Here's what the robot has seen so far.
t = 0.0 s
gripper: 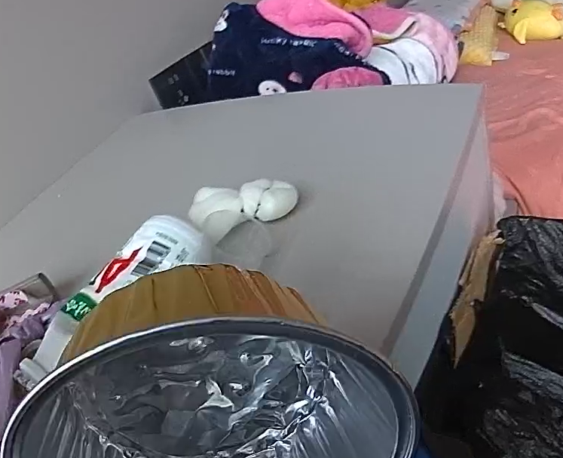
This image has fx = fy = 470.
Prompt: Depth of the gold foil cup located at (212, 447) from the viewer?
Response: 11.0 centimeters

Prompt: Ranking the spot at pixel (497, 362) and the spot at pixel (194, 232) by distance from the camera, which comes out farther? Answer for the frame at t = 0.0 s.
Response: the spot at pixel (497, 362)

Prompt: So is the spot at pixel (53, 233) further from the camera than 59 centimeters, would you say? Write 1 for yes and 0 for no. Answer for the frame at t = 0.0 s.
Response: 0

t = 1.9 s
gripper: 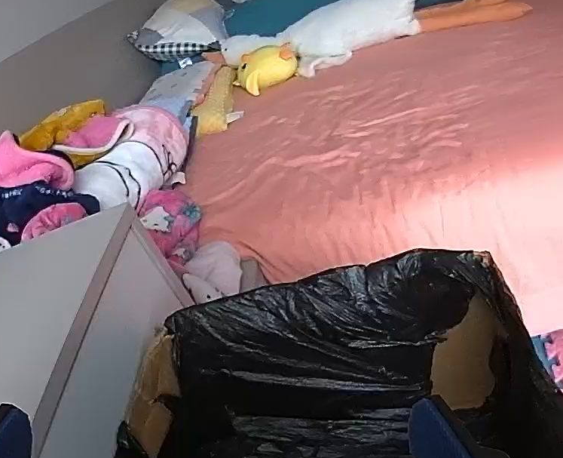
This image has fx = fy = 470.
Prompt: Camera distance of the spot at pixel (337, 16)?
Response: 144.9 centimeters

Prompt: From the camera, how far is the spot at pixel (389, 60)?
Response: 132.0 centimeters

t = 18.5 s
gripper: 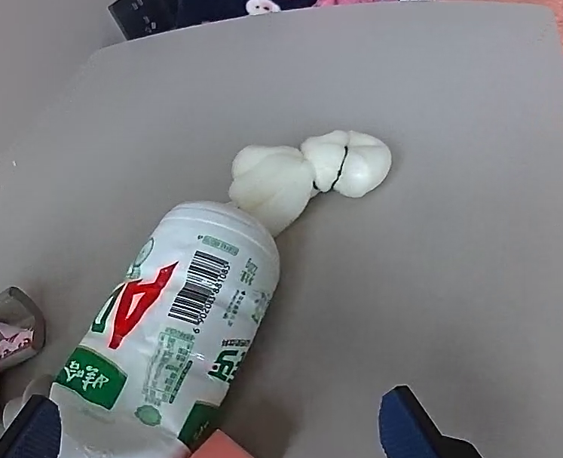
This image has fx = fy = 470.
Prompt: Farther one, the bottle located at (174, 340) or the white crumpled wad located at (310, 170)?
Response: the white crumpled wad

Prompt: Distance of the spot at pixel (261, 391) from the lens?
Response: 16.1 centimeters

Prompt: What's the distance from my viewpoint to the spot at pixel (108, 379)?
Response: 14.9 centimeters

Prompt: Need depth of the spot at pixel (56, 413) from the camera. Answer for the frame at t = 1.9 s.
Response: 28.1 centimeters

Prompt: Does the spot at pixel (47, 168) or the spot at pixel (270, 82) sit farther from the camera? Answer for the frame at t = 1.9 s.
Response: the spot at pixel (270, 82)

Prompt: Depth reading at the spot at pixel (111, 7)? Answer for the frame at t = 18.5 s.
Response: 51.5 centimeters

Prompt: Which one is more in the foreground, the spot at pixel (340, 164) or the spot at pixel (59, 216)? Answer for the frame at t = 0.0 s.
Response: the spot at pixel (340, 164)

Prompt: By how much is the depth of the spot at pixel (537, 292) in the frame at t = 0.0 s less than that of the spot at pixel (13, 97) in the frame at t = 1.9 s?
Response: 59.4 centimeters

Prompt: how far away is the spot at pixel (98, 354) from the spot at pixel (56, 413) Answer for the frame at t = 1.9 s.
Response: 7.5 centimeters

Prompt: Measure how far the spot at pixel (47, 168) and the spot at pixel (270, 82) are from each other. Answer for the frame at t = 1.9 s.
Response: 92.2 centimeters

